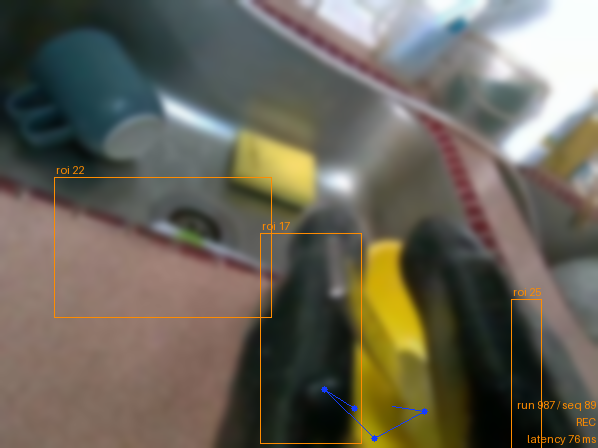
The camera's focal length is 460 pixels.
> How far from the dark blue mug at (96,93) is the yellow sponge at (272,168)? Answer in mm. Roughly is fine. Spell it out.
One hundred eighty-nine millimetres
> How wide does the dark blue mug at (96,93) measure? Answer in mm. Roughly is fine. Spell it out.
One hundred five millimetres
